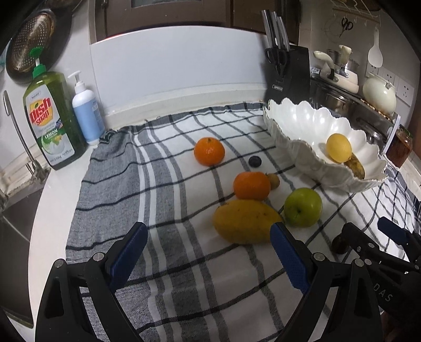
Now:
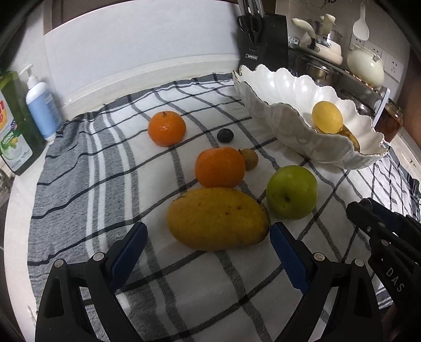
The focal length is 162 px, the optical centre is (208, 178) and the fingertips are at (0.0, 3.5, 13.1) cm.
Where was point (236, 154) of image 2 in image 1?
[264, 177]
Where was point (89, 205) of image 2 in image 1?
[140, 205]
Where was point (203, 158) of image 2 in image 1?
[240, 179]
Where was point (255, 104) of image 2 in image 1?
[279, 137]
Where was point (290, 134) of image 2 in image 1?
[305, 163]
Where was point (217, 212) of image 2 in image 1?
[250, 216]
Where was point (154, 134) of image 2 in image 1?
[199, 155]
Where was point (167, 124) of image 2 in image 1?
[211, 148]
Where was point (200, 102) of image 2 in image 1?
[233, 130]
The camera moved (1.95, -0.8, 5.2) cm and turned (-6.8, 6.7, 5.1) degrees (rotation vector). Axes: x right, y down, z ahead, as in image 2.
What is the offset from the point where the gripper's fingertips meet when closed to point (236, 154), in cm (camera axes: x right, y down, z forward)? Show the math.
Same point in image 1: (264, 177)
Lens distortion: small
With the camera's turn undone = (264, 177) rotated by (6.8, -6.7, -5.1) degrees = (243, 154)
Disparity in x = 243 - 236 = 7 px, too small to triangulate
Depth ~ 14.3 cm
Right of the camera = (x - centre x) * depth / focal length = (236 - 208) * 14.3 / 162 = 2.5 cm
Down from the camera = (y - centre y) * depth / focal length = (154 - 178) * 14.3 / 162 = -2.1 cm
Offset = (right, down, depth) - fingertips = (2.5, -2.1, 14.3) - (0.0, 3.5, 13.1) = (2.5, -5.6, 1.2) cm
Between the fingers? no
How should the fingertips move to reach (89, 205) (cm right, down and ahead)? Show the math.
Same point in image 1: (140, 205)
Lens distortion: too large to triangulate
Depth ~ 14.0 cm
Right of the camera ~ -13.0 cm
Down from the camera ~ 2.9 cm
Offset = (right, down, depth) - fingertips = (-13.0, 2.9, 14.0) - (0.0, 3.5, 13.1) = (-13.0, -0.6, 0.9) cm
Between the fingers? no
